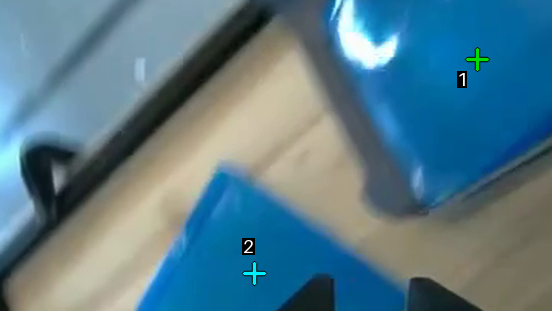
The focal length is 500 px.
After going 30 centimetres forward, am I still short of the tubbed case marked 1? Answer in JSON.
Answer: {"answer": false}
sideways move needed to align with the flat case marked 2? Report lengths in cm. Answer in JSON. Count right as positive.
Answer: {"right_cm": -6.8}
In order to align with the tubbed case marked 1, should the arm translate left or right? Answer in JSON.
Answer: {"answer": "right"}
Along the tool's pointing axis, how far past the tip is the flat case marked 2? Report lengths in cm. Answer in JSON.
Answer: {"answer_cm": 22.5}
